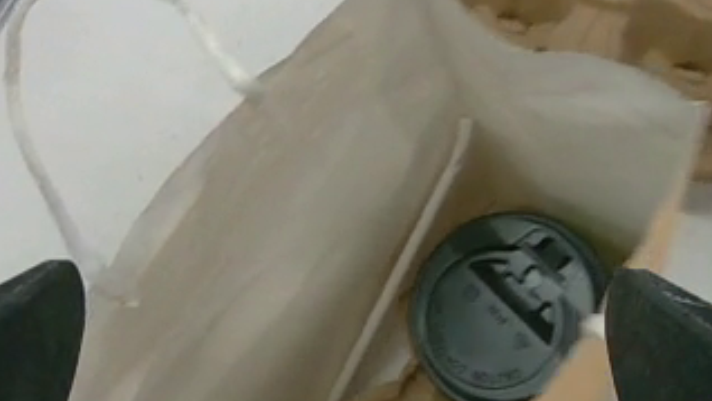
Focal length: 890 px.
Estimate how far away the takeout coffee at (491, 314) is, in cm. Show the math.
Physical size ≈ 8.6 cm
Edges: (439, 387), (558, 222)
Size in pixels = √((558 − 439)² + (387 − 222)²) = 203 px
Depth = focal length × physical size ÷ size in pixels = 890 × 8.6 ÷ 203 = 37.7 cm
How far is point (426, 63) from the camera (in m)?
0.329
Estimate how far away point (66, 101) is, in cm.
63.4
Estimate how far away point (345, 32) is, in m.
0.291
